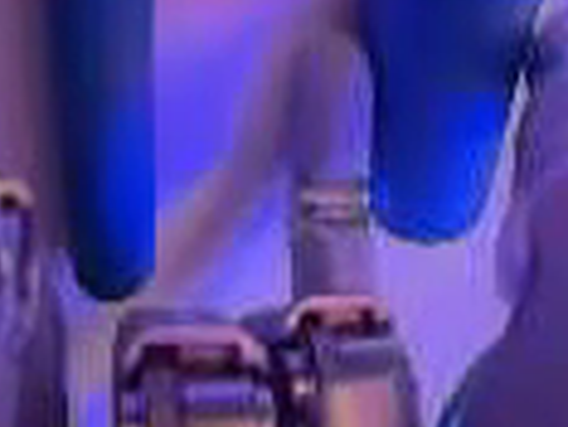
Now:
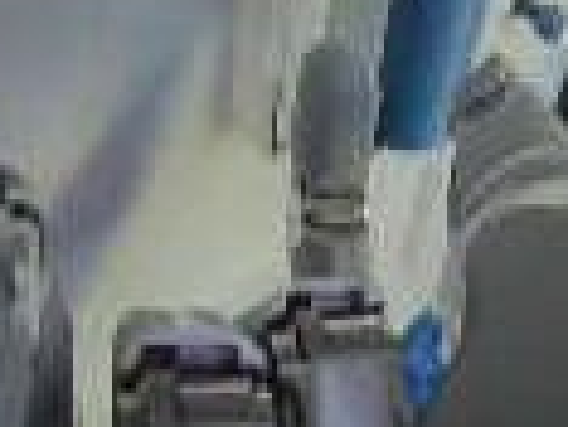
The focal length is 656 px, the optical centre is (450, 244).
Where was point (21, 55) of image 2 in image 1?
[256, 8]
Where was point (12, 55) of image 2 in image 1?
[248, 5]
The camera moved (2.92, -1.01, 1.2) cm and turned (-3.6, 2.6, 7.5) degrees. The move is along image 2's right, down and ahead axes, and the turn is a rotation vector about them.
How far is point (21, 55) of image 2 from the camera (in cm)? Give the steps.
In image 1: (256, 8)
Lens distortion: too large to triangulate
Depth ≈ 9.8 cm
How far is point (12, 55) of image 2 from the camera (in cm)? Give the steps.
In image 1: (248, 5)
Lens distortion: too large to triangulate
Depth ≈ 9.6 cm
